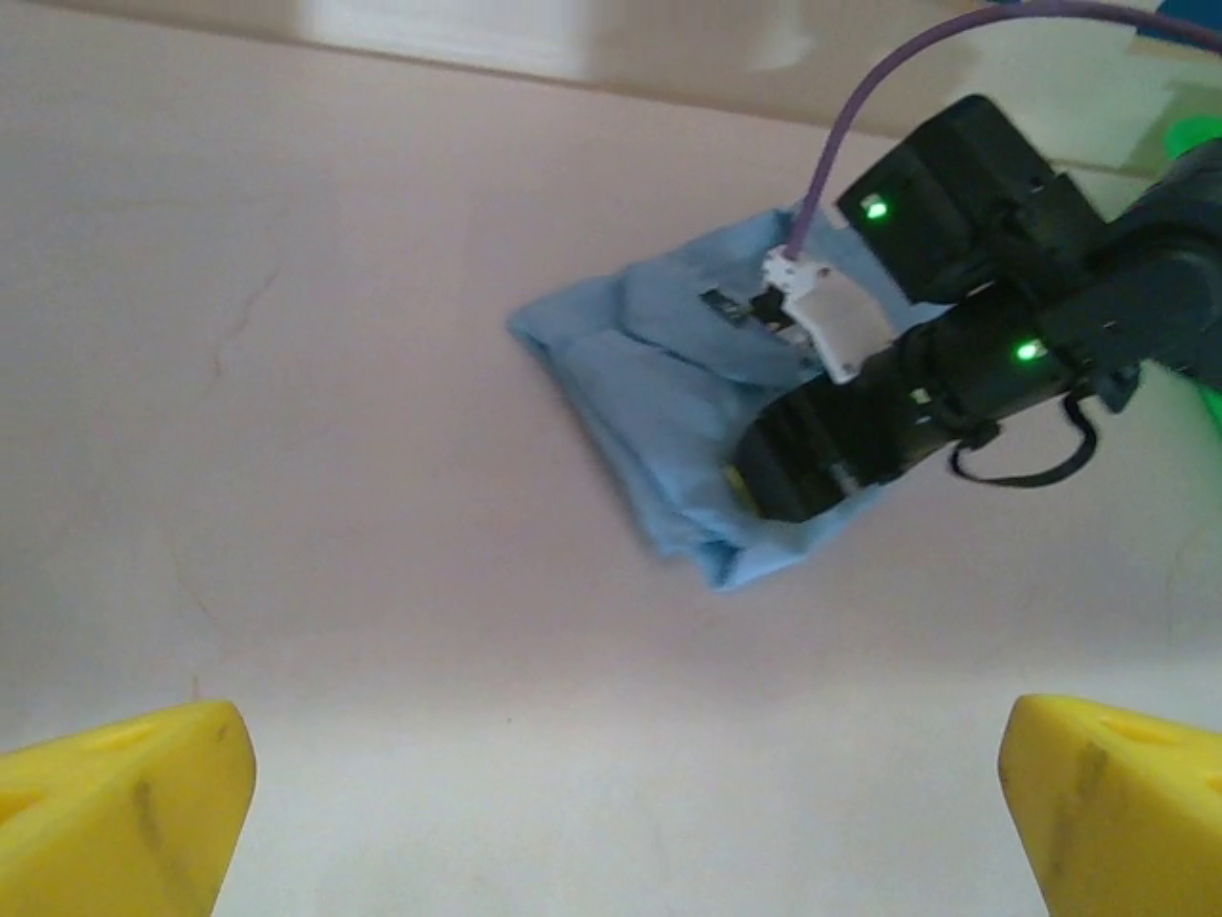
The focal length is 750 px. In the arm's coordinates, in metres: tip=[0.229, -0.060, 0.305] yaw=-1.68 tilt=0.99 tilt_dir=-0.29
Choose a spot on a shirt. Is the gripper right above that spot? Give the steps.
Shirt: pixel (640, 373)
Where the gripper would land: (456, 846)
Error right in the picture ≈ 0.084 m
Error up in the picture ≈ 0.259 m
Picture right, in the arm's axes = (cos(yaw), sin(yaw)) = (cos(-1.68), sin(-1.68)) = (-0.109, -0.994)
Picture up, in the arm's axes = (-sin(yaw), cos(yaw)) = (0.994, -0.109)
Move = error right · picture right + error up · picture up = 0.084 · (-0.109, -0.994) + 0.259 · (0.994, -0.109) = (0.248, -0.112) m
Target = tip + move = (0.229, -0.060) + (0.248, -0.112) = (0.477, -0.172) m
Distance to move = √(0.248² + (-0.112)²) = 0.272 m
Lined up (within 0.02 m)? 0.272 ≥ 0.02, so no
